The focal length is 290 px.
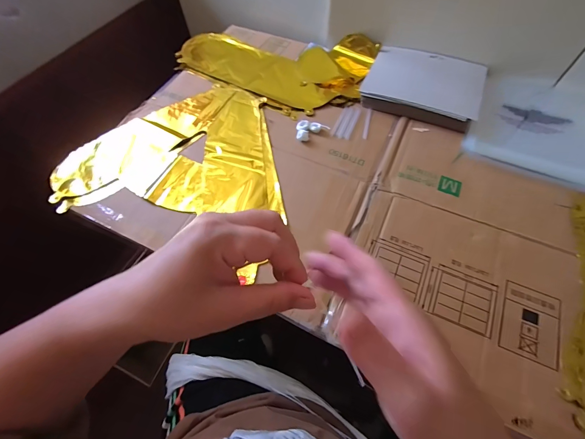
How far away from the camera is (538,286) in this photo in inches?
15.42

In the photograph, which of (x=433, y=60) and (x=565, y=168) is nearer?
(x=565, y=168)

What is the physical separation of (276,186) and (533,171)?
43.1cm

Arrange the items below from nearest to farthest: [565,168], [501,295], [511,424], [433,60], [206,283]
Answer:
[206,283] → [511,424] → [501,295] → [565,168] → [433,60]

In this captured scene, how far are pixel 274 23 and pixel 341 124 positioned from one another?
677 millimetres

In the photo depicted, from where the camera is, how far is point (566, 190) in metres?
0.471

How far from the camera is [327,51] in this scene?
2.182 ft

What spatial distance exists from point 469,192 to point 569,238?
0.145 m

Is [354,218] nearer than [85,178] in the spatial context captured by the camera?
Yes

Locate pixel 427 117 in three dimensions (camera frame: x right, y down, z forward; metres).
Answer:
(0.253, -0.191, 0.548)

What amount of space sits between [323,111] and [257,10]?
2.111 feet

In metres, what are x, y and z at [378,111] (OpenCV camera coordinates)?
(0.166, -0.208, 0.566)

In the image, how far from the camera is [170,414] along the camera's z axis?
1.594 ft

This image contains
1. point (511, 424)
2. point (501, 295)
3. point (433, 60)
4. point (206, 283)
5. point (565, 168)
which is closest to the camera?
point (206, 283)

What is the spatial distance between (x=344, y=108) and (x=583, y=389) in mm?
529

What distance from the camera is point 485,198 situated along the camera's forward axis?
46.0cm

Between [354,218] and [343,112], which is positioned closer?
[354,218]

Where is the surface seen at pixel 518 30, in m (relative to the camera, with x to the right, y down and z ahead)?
(0.422, -0.353, 0.545)

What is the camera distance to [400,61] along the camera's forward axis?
0.604 meters

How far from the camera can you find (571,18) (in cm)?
49.3

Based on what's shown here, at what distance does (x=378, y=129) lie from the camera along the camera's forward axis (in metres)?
0.543

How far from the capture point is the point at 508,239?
426mm

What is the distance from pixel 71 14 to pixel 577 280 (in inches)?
48.51
